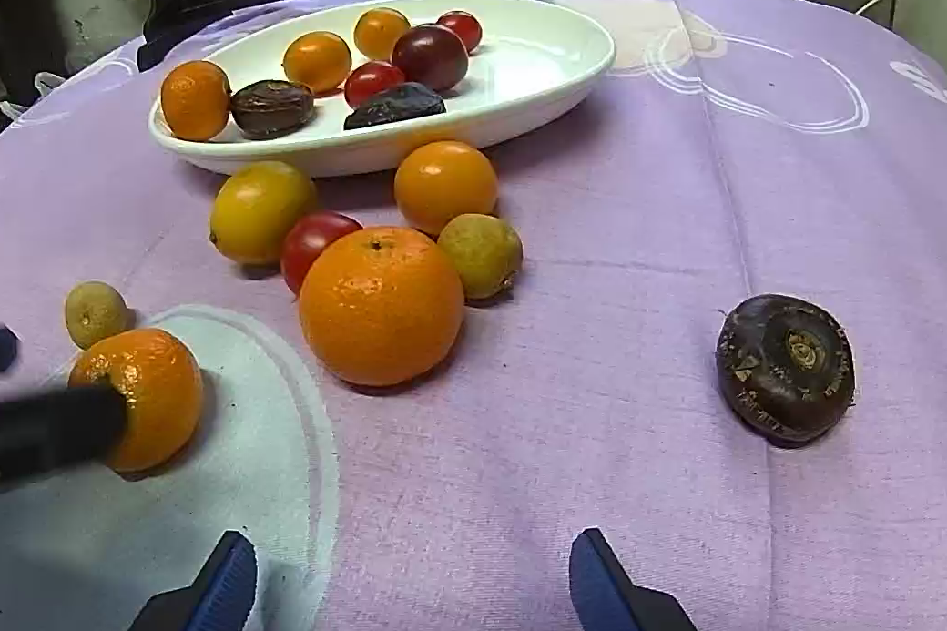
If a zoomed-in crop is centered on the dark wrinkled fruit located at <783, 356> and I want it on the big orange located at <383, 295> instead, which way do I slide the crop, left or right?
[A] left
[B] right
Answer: A
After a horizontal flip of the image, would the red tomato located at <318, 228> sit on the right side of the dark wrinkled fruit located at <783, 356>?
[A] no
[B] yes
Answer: B
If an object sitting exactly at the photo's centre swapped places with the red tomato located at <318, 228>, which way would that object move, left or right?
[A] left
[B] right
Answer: A
